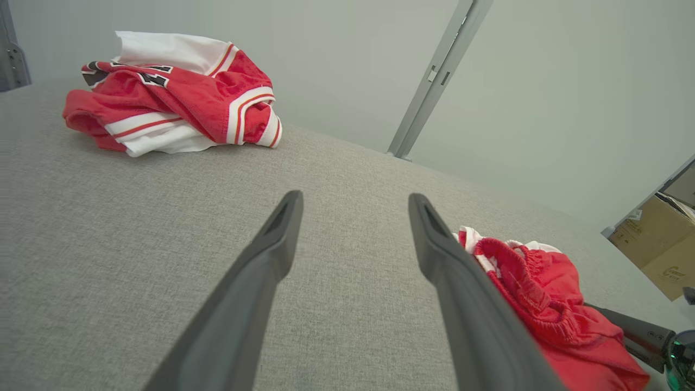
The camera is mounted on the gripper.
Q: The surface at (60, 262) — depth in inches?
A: 6.0
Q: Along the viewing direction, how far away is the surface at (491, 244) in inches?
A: 10.4
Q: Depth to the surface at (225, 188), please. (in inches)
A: 9.6
